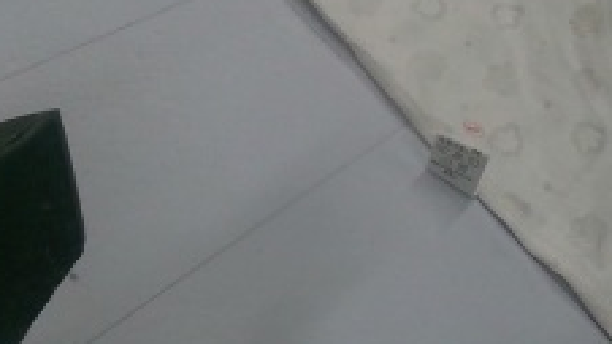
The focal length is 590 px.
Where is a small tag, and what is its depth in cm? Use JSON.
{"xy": [456, 161], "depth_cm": 20.4}
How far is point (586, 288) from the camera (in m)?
0.203
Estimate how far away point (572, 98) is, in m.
0.244
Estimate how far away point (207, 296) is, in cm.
17.6
